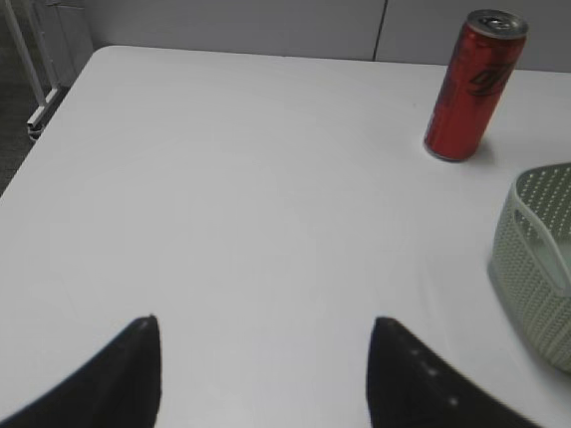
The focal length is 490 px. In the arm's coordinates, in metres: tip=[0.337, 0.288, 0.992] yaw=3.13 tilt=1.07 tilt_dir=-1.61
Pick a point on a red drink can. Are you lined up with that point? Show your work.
Red drink can: at (489, 44)
Going straight down, the gripper lands: below the image
Offset right in the image: about 0.207 m
Offset up in the image: about 0.351 m
Image right, in the arm's axes = (cos(yaw), sin(yaw)) = (cos(3.13), sin(3.13)) = (-1.000, 0.012)
Image up, in the arm's axes = (-sin(yaw), cos(yaw)) = (-0.012, -1.000)
Move = offset right * image right + offset up * image up = 0.207 * (-1.000, 0.012) + 0.351 * (-0.012, -1.000) = (-0.211, -0.349) m
New position = tip + move = (0.337, 0.288) + (-0.211, -0.349) = (0.126, -0.061) m
Distance to move = sqrt((-0.211)^2 + (-0.349)^2) = 0.408 m
Lined up (within 0.02 m)? 0.408 >= 0.02, so no
